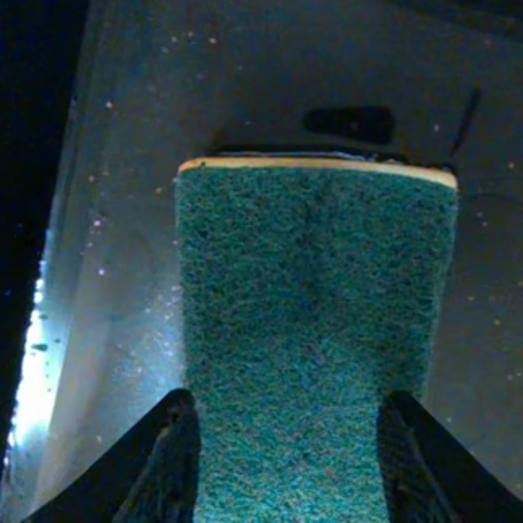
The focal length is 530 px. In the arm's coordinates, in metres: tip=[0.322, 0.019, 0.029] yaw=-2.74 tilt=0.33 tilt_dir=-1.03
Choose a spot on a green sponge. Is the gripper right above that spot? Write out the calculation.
Green sponge: pixel (314, 313)
Going straight down, the gripper lands at: (283, 403)
Gap right in the picture ≈ 0.007 m
Gap up in the picture ≈ 0.018 m
Picture right, in the arm's axes = (cos(yaw), sin(yaw)) = (cos(-2.74), sin(-2.74)) = (-0.920, -0.391)
Picture up, in the arm's axes = (-sin(yaw), cos(yaw)) = (0.391, -0.920)
Move = gap right × picture right + gap up × picture up = 0.007 × (-0.920, -0.391) + 0.018 × (0.391, -0.920) = (0.001, -0.019) m
Target = tip + move = (0.322, 0.019) + (0.001, -0.019) = (0.323, 0.000) m
Length of the move = √(0.001² + (-0.019)²) = 0.019 m
Lined up (within 0.02 m)? 0.019 < 0.02, so yes
